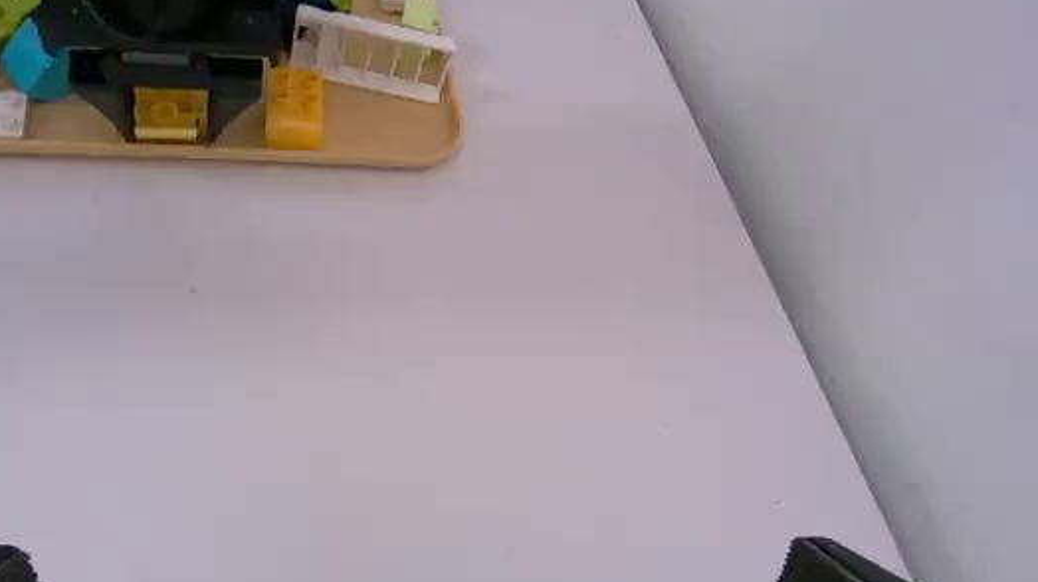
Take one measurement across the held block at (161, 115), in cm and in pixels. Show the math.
Physical size ≈ 3.8 cm
Endpoints: (133, 115), (207, 115)
Size in pixels = 207 - 133 = 74 px
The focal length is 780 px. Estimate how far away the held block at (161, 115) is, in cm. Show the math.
Depth = focal length * physical size / size in pixels = 780 * 3.8 / 74 = 40.1 cm
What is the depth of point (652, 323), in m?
0.445
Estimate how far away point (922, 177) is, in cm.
41.4
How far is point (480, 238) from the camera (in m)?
0.450
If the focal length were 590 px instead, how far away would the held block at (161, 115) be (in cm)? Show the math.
Depth = focal length * physical size / size in pixels = 590 * 3.8 / 74 = 30.3 cm
